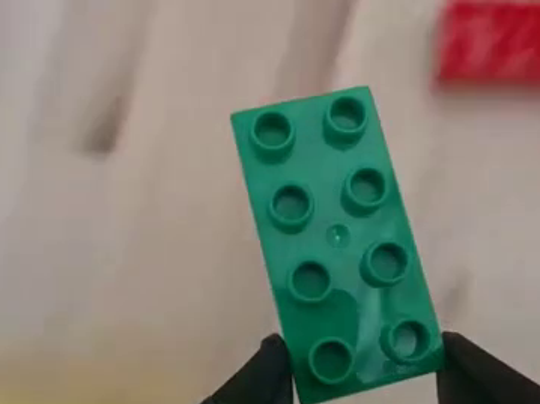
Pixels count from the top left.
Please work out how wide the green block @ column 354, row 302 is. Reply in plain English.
From the image, the width of the green block @ column 354, row 302 is estimated at 3.2 centimetres.
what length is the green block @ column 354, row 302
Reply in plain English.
Measured end to end, the green block @ column 354, row 302 is approximately 6.5 centimetres.
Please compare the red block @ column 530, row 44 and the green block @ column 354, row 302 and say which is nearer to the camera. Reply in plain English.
In the comparison between the red block @ column 530, row 44 and the green block @ column 354, row 302, the closer to the camera is the green block.
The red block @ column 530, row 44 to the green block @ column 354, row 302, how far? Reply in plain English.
A string stretched from the red block @ column 530, row 44 to the green block @ column 354, row 302 would measure 15.3 centimetres.
